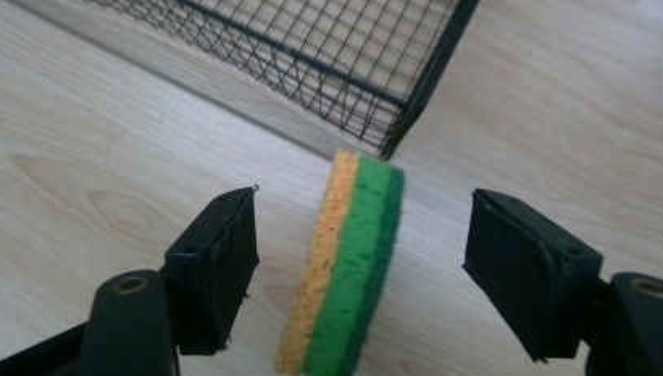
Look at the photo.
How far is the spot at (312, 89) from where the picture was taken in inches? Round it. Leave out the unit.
9
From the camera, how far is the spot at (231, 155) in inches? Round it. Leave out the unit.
9
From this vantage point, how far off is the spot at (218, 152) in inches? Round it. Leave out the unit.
9
